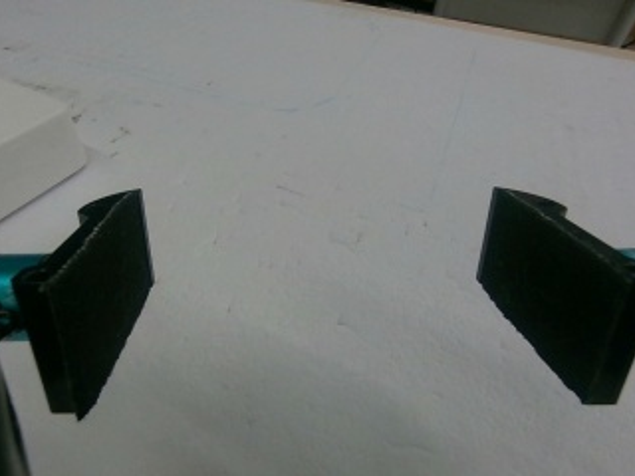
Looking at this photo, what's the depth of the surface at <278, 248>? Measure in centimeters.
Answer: 16.9 centimeters
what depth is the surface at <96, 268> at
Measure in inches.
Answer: 3.0 inches
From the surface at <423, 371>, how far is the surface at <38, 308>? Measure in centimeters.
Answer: 11.0 centimeters
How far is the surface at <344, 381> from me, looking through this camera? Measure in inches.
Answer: 5.2 inches
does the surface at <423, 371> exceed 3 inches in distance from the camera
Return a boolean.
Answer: True
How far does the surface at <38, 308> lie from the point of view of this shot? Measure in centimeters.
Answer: 6.2 centimeters
